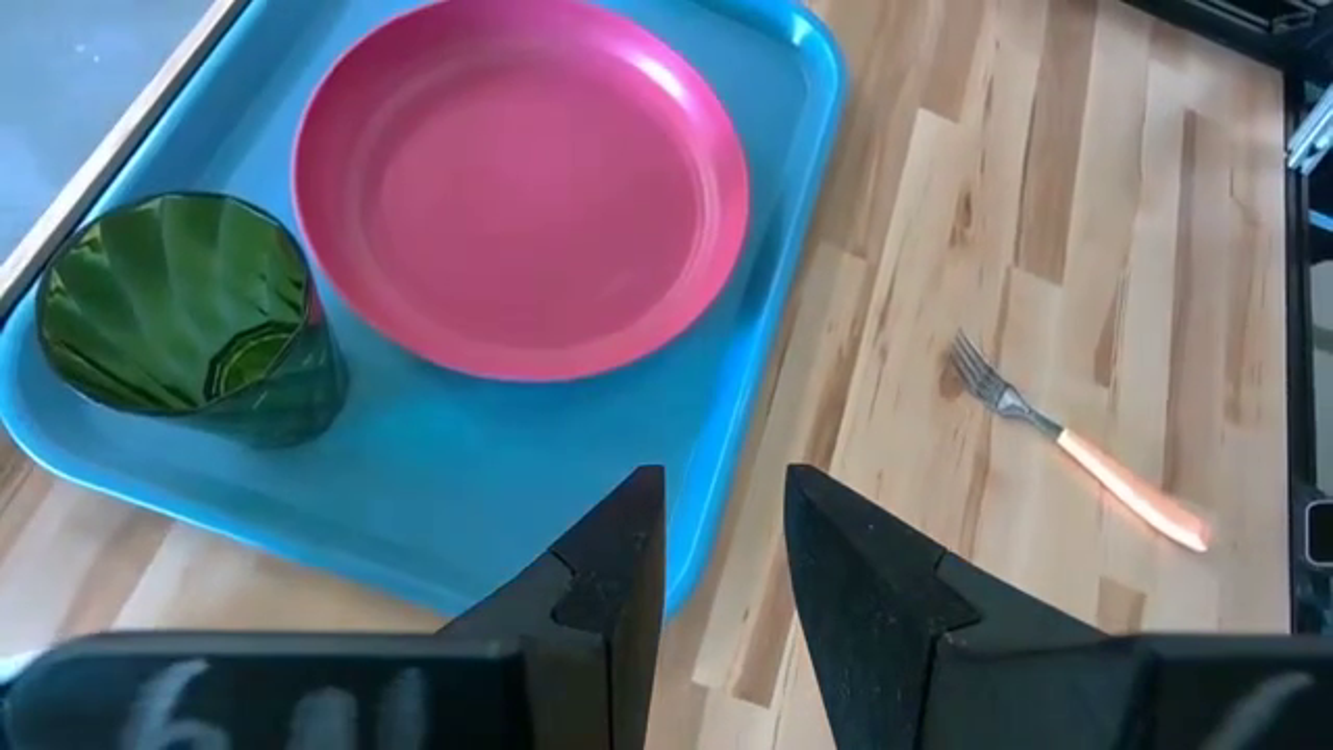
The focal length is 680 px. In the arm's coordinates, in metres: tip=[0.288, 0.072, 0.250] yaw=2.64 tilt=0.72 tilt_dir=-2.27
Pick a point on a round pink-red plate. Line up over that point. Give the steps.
Round pink-red plate: at (525, 184)
Spot straight below the gripper: (609, 592)
Gap right in the picture ≈ -0.059 m
Gap up in the picture ≈ 0.232 m
Picture right, in the arm's axes = (cos(yaw), sin(yaw)) = (cos(2.64), sin(2.64)) = (-0.877, 0.481)
Picture up, in the arm's axes = (-sin(yaw), cos(yaw)) = (-0.481, -0.877)
Move = gap right · picture right + gap up · picture up = -0.059 · (-0.877, 0.481) + 0.232 · (-0.481, -0.877) = (-0.060, -0.232) m
Target = tip + move = (0.288, 0.072) + (-0.060, -0.232) = (0.228, -0.160) m
Distance to move = √((-0.060)² + (-0.232)²) = 0.240 m
Lined up to begin with (within 0.02 m)? 0.240 ≥ 0.02, so no
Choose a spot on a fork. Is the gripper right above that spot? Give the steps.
Fork: at (1150, 503)
Spot straight below the gripper: (609, 592)
Gap right in the picture ≈ 0.346 m
Gap up in the picture ≈ 0.056 m
Picture right, in the arm's axes = (cos(yaw), sin(yaw)) = (cos(2.64), sin(2.64)) = (-0.877, 0.481)
Picture up, in the arm's axes = (-sin(yaw), cos(yaw)) = (-0.481, -0.877)
Move = gap right · picture right + gap up · picture up = 0.346 · (-0.877, 0.481) + 0.056 · (-0.481, -0.877) = (-0.330, 0.117) m
Target = tip + move = (0.288, 0.072) + (-0.330, 0.117) = (-0.042, 0.189) m
Distance to move = √((-0.330)² + 0.117²) = 0.350 m
Lined up (within 0.02 m)? 0.350 ≥ 0.02, so no
